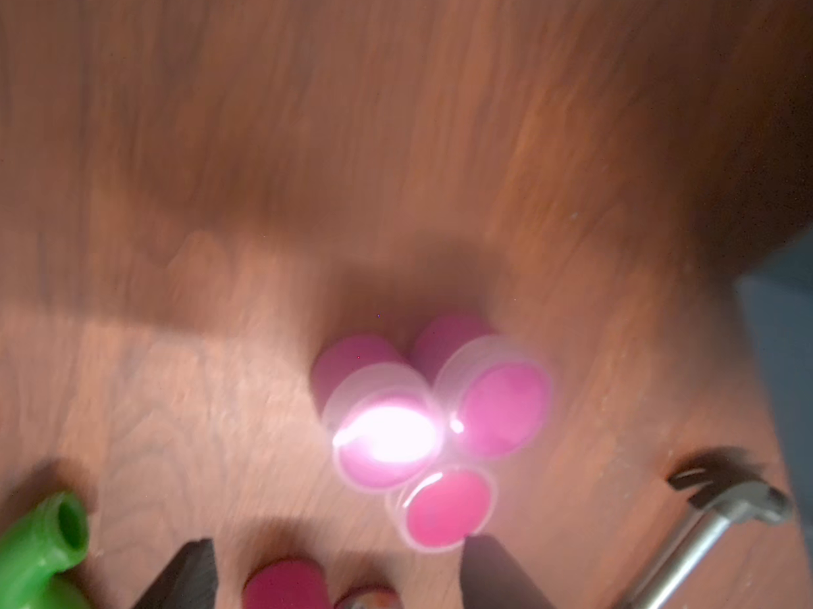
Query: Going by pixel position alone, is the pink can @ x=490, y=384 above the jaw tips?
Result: Yes
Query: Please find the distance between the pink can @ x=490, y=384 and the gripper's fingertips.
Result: Around 58 mm
